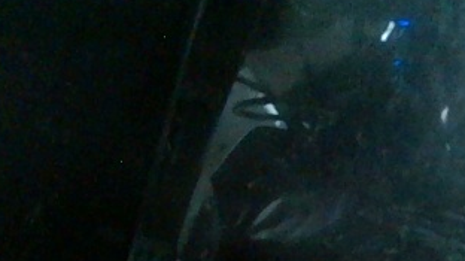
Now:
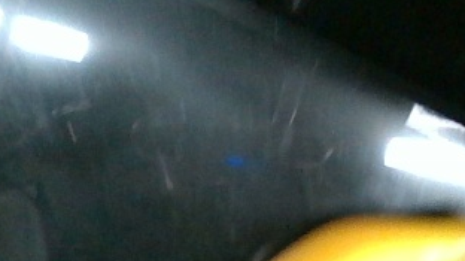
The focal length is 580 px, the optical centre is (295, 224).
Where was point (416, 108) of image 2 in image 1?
out of view
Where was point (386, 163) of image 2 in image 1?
out of view
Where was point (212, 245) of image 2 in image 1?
out of view
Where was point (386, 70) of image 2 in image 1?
out of view
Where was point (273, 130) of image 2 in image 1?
out of view
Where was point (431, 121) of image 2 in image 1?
out of view
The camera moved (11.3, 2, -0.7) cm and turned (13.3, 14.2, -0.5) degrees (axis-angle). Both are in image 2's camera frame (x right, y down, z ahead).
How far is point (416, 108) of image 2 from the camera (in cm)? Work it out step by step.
Same point in image 1: out of view, so can't triangulate
Estimated depth ≈ 17.5 cm
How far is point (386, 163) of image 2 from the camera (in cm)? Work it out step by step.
Same point in image 1: out of view, so can't triangulate
Estimated depth ≈ 17.7 cm
